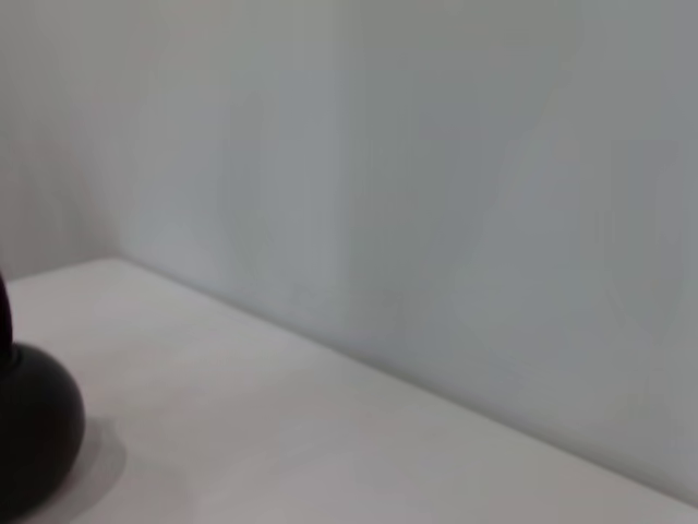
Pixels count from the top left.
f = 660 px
In terms of distance to the camera, which is greater: the surface at (x=440, y=467) or the surface at (x=172, y=394)?
the surface at (x=172, y=394)
Tell me if the pale wall located at (x=437, y=164) is nearer to the camera than 50 cm. True or false?
true
Using depth, how far is the teapot located at (x=32, y=438) from the pale wall located at (x=437, y=164)? (Unit: centimetres) A rough figure will do.
about 28 cm
So is the teapot located at (x=32, y=438) further from the camera than 19 cm, would you say? True or false?
true
